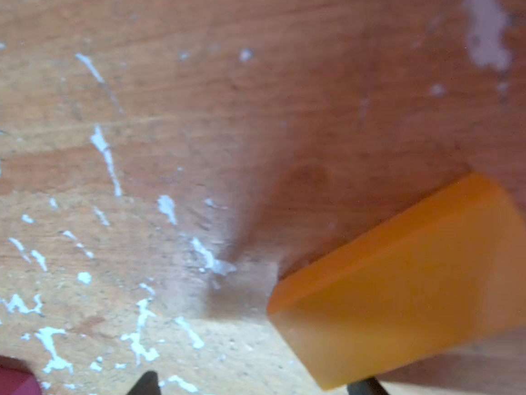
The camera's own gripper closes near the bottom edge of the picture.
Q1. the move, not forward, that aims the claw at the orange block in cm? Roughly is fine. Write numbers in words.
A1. four centimetres right / four centimetres up

